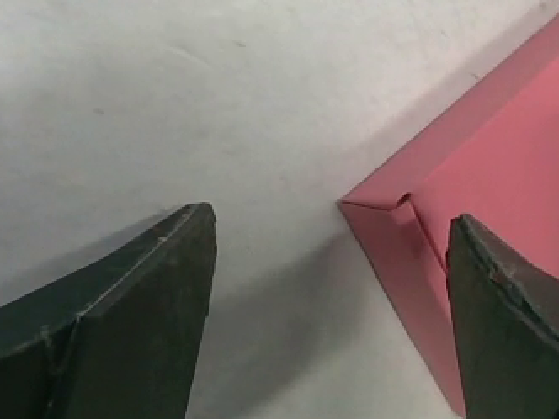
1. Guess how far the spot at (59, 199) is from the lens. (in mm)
about 141mm
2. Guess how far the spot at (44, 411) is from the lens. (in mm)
about 76mm
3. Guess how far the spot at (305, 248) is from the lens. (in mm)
about 171mm
